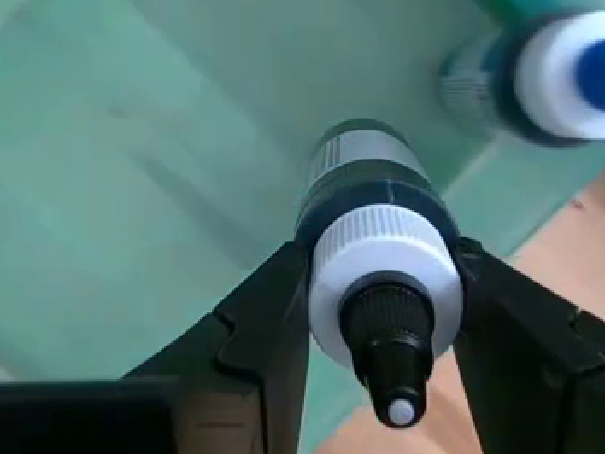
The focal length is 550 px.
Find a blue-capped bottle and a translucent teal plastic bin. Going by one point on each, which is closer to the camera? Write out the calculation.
Blue-capped bottle: pixel (573, 82), depth ≈ 12.1 cm
Translucent teal plastic bin: pixel (88, 36), depth ≈ 20.9 cm
Depths: 12.1 < 20.9
Closer to the camera: blue-capped bottle
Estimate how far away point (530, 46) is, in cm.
12.7
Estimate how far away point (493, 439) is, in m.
0.080
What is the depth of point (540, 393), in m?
0.066
